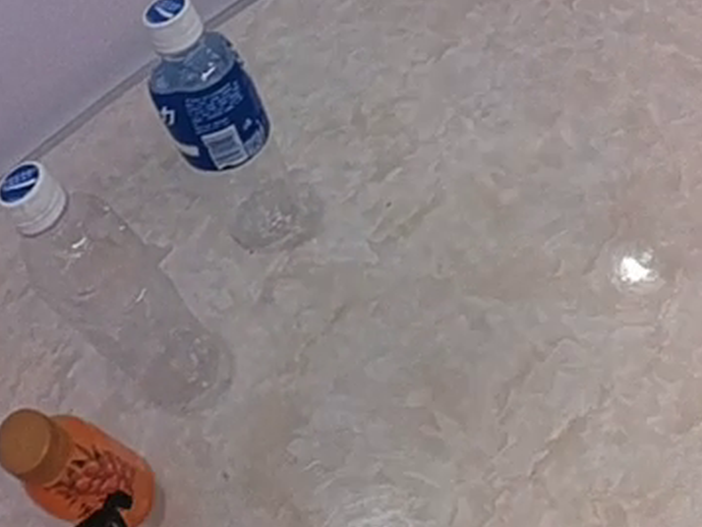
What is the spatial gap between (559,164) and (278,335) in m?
0.25

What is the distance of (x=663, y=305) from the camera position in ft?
1.46

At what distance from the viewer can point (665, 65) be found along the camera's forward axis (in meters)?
0.56

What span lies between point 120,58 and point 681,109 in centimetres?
54.6

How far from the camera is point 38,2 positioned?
57.0 centimetres

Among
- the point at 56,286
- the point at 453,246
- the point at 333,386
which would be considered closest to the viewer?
the point at 56,286

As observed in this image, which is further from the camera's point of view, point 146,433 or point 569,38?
point 569,38

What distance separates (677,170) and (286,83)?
1.152ft

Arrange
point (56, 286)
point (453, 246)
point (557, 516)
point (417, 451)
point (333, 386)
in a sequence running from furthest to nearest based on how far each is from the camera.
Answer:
point (453, 246) → point (333, 386) → point (417, 451) → point (557, 516) → point (56, 286)

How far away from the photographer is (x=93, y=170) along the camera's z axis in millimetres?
607

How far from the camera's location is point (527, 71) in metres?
0.58

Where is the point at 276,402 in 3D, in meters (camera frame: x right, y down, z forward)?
(-0.051, 0.093, 0.462)

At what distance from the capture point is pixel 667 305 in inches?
17.51

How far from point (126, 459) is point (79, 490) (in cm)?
4.8

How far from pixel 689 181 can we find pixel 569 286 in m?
0.14

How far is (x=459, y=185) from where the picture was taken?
528 millimetres

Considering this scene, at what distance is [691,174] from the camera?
0.50 meters

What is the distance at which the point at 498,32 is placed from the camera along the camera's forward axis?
0.61m

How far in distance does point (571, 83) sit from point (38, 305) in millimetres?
489

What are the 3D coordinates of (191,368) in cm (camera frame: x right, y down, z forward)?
(-10.5, 7.0, 44.9)

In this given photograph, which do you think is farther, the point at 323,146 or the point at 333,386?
the point at 323,146

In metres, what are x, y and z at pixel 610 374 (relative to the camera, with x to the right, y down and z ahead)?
(0.168, 0.075, 0.429)

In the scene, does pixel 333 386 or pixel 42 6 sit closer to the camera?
pixel 333 386
